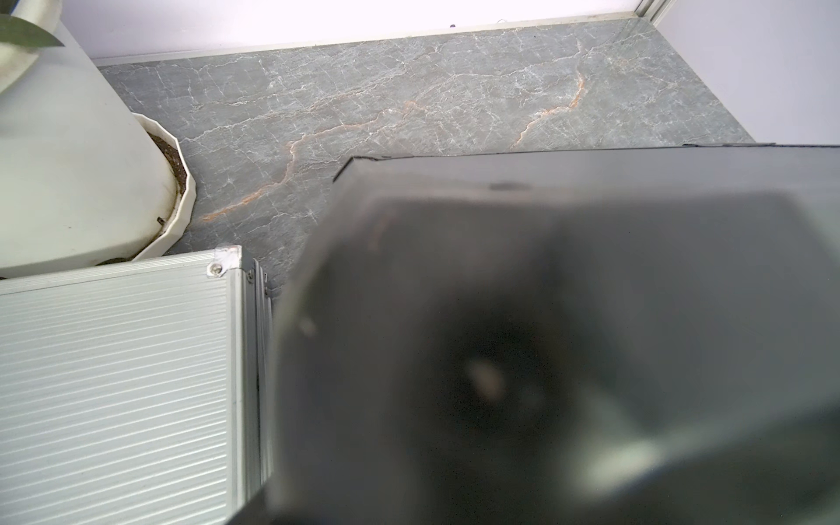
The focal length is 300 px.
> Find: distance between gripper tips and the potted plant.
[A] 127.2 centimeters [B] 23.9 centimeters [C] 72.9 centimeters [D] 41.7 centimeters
B
